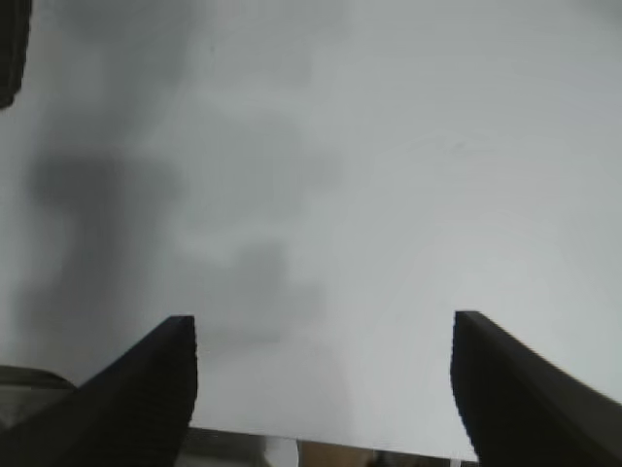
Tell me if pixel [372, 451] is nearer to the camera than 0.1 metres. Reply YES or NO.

NO

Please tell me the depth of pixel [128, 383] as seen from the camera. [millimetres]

Close to 87 millimetres.

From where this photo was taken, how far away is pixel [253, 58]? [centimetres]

It's roughly 29.6 centimetres from the lens.

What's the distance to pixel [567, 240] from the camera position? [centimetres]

Roughly 28.5 centimetres from the viewpoint.

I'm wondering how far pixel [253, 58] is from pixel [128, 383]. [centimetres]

Looks like 24.3 centimetres.

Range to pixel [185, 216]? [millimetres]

That's 295 millimetres.

